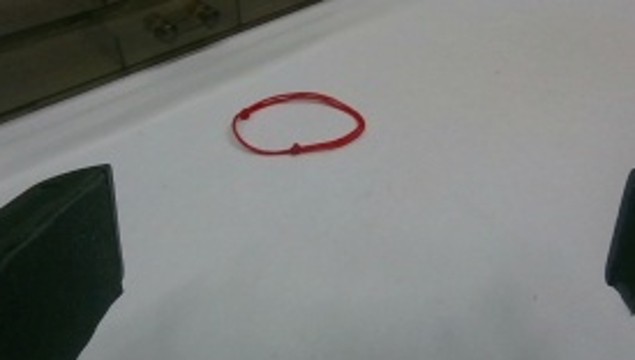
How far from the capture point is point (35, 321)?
68 mm

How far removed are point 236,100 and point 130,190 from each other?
7.0cm

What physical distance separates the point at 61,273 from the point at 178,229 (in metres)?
0.111

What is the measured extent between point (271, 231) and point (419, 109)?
0.323ft

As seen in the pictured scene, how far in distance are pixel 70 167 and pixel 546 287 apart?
18.7 cm

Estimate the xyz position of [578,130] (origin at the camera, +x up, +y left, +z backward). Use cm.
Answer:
(2.2, -11.7, -22.3)

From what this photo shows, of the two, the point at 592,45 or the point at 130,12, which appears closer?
the point at 130,12

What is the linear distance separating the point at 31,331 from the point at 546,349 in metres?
0.138

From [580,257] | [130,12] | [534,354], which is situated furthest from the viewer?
[130,12]

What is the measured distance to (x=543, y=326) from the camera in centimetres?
15.5

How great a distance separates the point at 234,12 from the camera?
0.916 ft

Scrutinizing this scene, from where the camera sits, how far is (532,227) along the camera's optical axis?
183 millimetres

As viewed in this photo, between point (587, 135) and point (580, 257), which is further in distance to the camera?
point (587, 135)

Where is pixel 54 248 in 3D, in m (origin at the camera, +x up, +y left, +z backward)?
(-0.010, 0.038, -0.072)

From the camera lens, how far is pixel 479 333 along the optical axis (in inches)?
6.03

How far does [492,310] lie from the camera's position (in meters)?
0.159

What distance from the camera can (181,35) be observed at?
0.864 ft

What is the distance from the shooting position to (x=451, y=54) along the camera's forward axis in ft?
0.892

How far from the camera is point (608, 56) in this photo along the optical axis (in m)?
0.270

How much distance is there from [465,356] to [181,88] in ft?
0.587

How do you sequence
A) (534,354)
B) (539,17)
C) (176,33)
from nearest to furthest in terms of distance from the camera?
(534,354)
(176,33)
(539,17)

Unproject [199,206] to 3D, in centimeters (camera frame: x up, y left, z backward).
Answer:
(-1.0, 4.5, -19.1)

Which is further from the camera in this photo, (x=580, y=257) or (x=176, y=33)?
(x=176, y=33)
